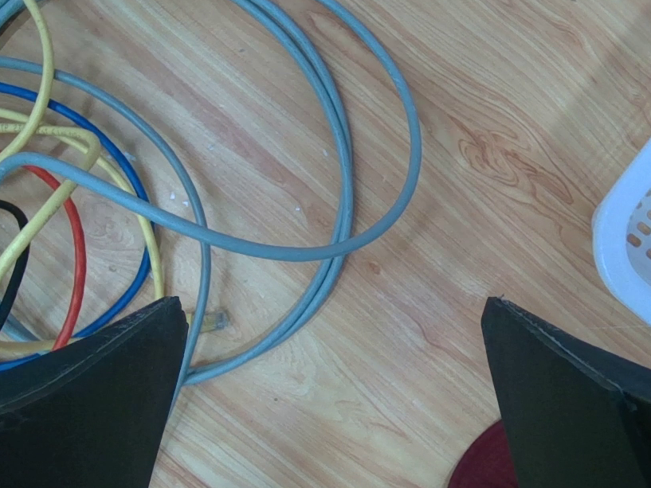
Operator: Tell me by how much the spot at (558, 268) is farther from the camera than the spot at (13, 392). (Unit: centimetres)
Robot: 25 cm
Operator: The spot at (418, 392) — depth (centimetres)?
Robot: 34 cm
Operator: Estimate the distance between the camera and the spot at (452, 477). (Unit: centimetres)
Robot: 34 cm
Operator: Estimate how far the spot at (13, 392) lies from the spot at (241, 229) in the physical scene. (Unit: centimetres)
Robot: 26 cm
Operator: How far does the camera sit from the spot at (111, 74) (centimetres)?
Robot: 34 cm
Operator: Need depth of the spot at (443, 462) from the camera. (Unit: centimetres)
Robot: 35 cm
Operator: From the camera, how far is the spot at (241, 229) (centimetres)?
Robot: 34 cm
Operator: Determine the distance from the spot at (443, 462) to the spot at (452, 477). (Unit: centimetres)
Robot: 1 cm
